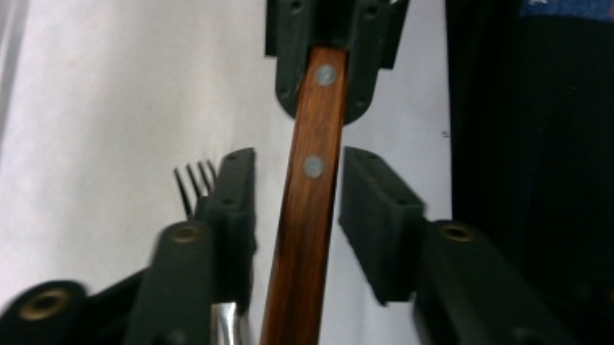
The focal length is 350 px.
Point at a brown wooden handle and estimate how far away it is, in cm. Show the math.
Location: (302, 242)
Endpoints: (284, 195), (332, 201)
Span in pixels = sqrt((332 - 284)**2 + (201 - 195)**2) = 48 px
Real span ~ 1.1 cm
Distance = focal length * real span / span in pixels = 350 * 1.1 / 48 = 8.0 cm
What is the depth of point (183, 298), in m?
0.055
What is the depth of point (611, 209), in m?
0.147
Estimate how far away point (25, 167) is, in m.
0.174
